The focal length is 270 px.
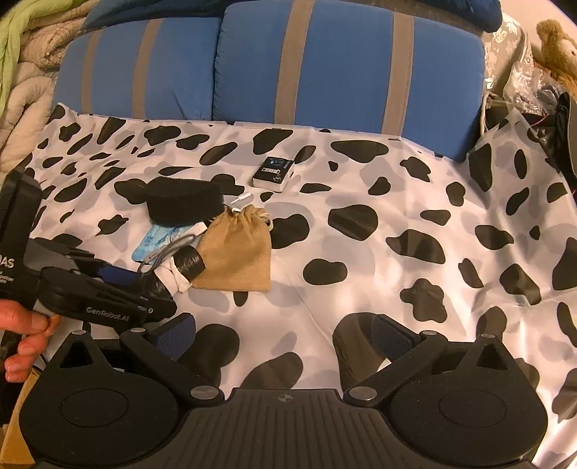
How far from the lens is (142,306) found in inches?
7.54

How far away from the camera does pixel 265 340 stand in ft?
0.827

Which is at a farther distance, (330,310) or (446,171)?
(446,171)

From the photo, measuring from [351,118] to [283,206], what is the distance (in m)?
0.253

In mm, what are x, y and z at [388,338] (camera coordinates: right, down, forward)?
(46, 39, 110)

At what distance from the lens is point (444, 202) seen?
1.262 ft

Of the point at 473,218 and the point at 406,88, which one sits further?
the point at 406,88

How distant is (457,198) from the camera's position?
15.33 inches

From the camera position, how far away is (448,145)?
447 mm

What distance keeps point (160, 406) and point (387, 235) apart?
0.343m

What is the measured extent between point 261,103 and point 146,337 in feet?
1.788

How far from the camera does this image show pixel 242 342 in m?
0.248

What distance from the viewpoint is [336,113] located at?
48.2 centimetres

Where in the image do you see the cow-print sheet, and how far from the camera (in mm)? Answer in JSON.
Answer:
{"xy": [396, 274], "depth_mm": 306}

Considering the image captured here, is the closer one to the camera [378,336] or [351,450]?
[351,450]

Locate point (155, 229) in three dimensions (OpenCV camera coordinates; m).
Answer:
(-0.177, -0.029, 0.341)

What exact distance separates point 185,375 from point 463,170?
57.5 centimetres

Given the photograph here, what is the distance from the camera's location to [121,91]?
522 millimetres
